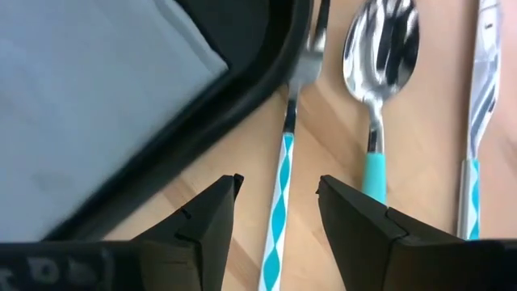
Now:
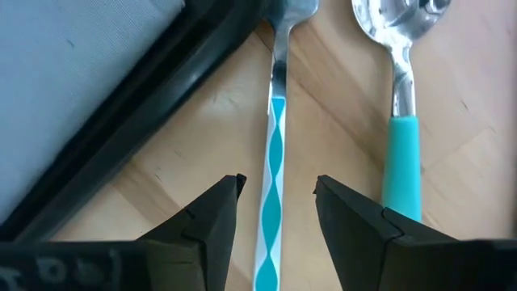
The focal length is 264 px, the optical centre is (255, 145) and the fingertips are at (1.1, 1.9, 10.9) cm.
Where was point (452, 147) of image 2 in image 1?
[412, 174]
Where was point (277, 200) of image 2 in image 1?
[283, 208]
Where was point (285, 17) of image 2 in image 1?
[297, 80]
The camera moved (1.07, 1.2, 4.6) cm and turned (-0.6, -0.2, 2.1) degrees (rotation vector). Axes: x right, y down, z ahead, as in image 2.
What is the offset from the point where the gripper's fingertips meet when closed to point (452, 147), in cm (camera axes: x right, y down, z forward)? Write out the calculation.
Same point in image 1: (412, 174)
Lens distortion: small
Corrected for the turn = (412, 174) rotated by (0.6, 0.2, -2.1) degrees = (414, 165)
Shift in x = 414 − 452 = -38 px
Pixels from centre = 414 − 255 = 159 px
Depth = (focal length × move right − pixels from centre × move ahead) / shift = (264 × 1.07 − 159 × 4.6) / (-38) = (282.48 − 731.4) / (-38) = -448.92 / (-38) = 11.8 cm
Right of the camera = (x − centre x) × depth / focal length = (452 − 255) × 11.8 / 264 = 8.8 cm
Down from the camera = (y − centre y) × depth / focal length = (147 − 145) × 11.8 / 264 = 0.1 cm
Offset = (right, down, depth) − fingertips = (8.8, 0.1, 11.8) − (1.1, 1.9, 10.9) = (7.7, -1.8, 0.9) cm
Between the fingers? no
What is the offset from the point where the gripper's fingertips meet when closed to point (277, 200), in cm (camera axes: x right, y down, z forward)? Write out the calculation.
Same point in image 1: (283, 208)
Lens distortion: small
Corrected for the turn = (283, 208) rotated by (0.6, 0.2, -2.1) degrees = (286, 204)
Shift in x = 286 − 277 = 9 px, too small to triangulate
Depth by eye ≈ 12.3 cm
Right of the camera = (x − centre x) × depth / focal length = (277 − 255) × 12.3 / 264 = 1.0 cm
Down from the camera = (y − centre y) × depth / focal length = (200 − 145) × 12.3 / 264 = 2.6 cm
Offset = (right, down, depth) − fingertips = (1.0, 2.6, 12.3) − (1.1, 1.9, 10.9) = (-0.1, 0.7, 1.4) cm
Between the fingers? maybe
